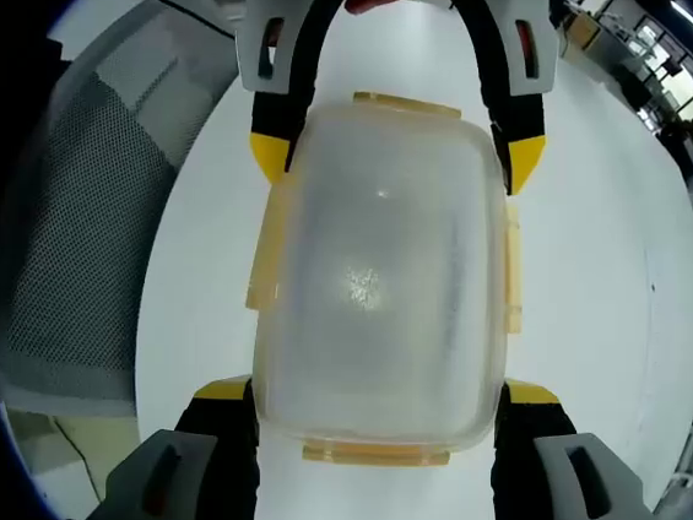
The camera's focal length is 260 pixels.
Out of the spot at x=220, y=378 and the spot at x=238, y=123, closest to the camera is the spot at x=220, y=378.
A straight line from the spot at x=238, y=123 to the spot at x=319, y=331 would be 0.21 m long.
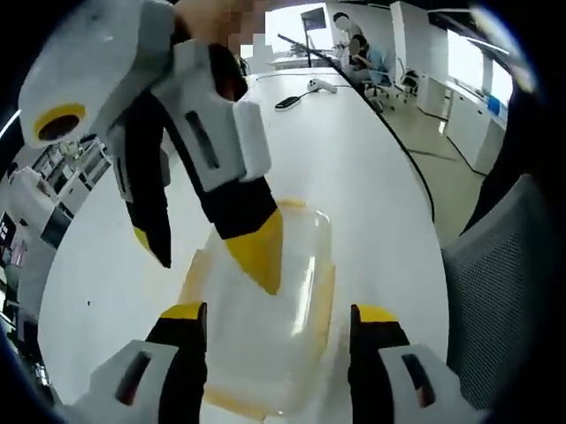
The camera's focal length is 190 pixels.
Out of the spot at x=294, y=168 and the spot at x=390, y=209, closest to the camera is the spot at x=390, y=209.
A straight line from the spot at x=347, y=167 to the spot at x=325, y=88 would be 0.53 m long.
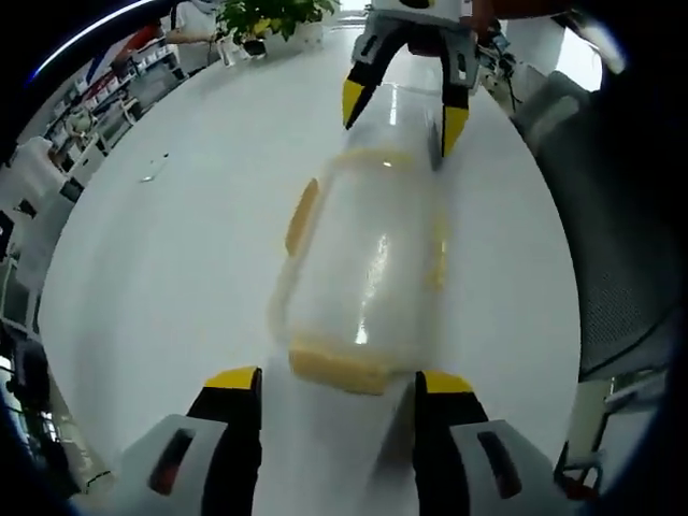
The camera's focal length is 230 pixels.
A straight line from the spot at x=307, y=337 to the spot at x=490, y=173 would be 0.25 m long.
